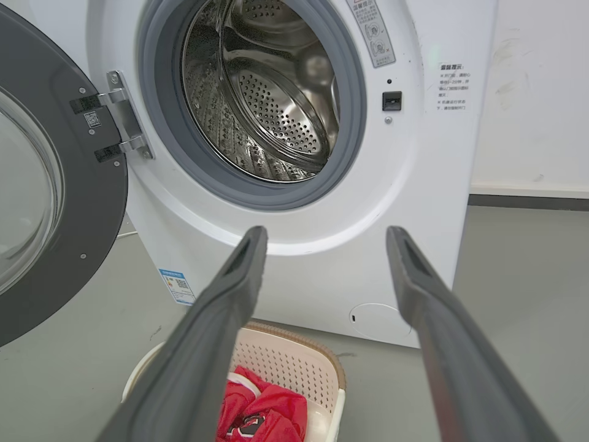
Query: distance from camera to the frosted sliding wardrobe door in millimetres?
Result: Frosted sliding wardrobe door not visible.
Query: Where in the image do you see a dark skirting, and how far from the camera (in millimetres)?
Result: (x=568, y=203), 849 millimetres
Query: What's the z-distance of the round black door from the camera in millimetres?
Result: 471
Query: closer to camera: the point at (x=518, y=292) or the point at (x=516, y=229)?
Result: point at (x=518, y=292)
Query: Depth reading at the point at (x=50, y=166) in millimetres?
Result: 426
